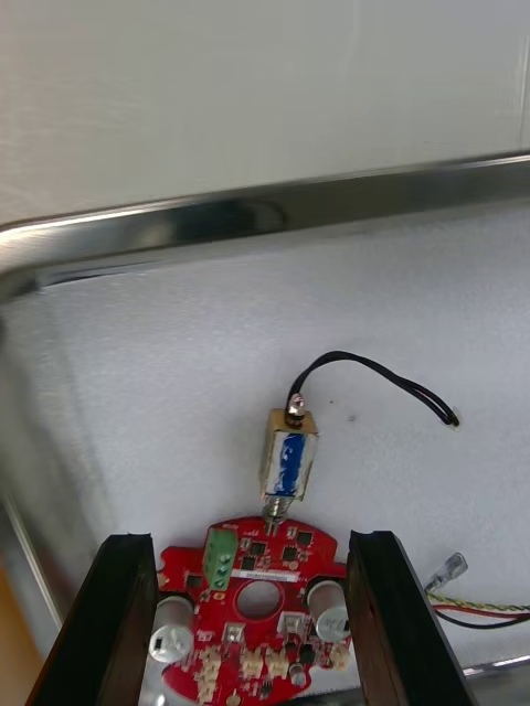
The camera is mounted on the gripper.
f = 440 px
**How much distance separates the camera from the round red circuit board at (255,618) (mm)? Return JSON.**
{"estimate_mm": 178}

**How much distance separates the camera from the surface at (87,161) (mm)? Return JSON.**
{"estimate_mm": 128}

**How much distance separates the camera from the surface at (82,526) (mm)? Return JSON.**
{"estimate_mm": 162}

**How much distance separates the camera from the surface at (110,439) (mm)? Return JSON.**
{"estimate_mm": 153}

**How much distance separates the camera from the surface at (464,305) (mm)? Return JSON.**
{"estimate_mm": 153}

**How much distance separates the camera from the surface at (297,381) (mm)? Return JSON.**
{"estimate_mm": 154}

